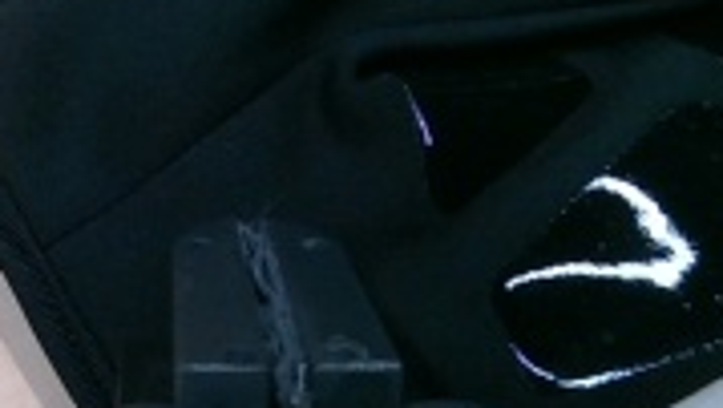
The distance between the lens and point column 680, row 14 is 5 in.
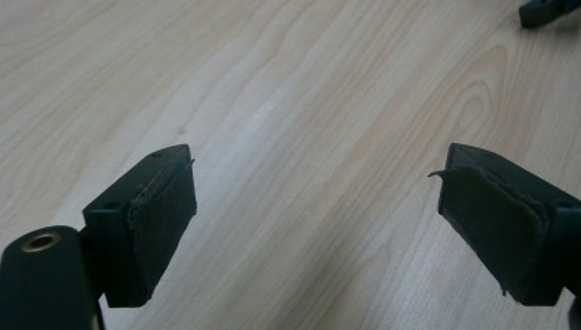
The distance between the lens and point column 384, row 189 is 6 in.
